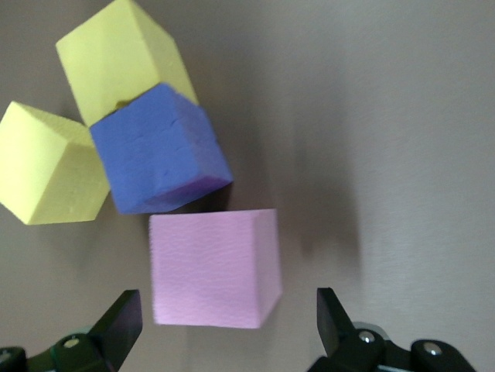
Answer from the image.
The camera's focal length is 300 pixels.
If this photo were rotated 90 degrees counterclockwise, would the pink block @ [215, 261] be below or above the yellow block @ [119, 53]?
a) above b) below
a
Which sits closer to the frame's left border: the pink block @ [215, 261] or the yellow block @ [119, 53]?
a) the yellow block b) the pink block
a
